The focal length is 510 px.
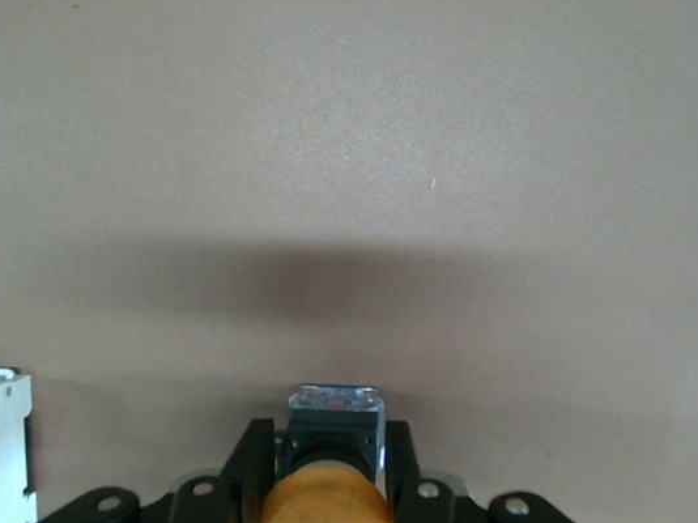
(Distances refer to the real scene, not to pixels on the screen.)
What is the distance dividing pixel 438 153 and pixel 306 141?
0.173 feet

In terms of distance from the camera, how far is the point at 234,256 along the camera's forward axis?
207 millimetres

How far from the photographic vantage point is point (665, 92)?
0.643 feet

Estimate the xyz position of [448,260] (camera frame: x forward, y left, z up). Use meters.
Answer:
(0.205, -0.041, 0.000)

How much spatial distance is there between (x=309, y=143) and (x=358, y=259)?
5.0 centimetres

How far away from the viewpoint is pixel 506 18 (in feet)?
0.639

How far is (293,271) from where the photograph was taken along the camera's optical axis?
0.680 feet

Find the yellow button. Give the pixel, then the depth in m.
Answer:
(323, 521), 0.135 m

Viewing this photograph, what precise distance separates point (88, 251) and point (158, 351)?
50mm

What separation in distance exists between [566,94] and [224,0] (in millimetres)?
139

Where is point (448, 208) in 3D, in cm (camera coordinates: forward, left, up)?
(20.3, -4.0, 2.1)

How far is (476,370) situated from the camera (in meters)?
0.210

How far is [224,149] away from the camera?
20.3cm

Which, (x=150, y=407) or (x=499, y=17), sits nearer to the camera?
(x=499, y=17)

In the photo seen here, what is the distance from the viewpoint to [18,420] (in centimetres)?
20.9

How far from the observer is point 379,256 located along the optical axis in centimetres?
20.6
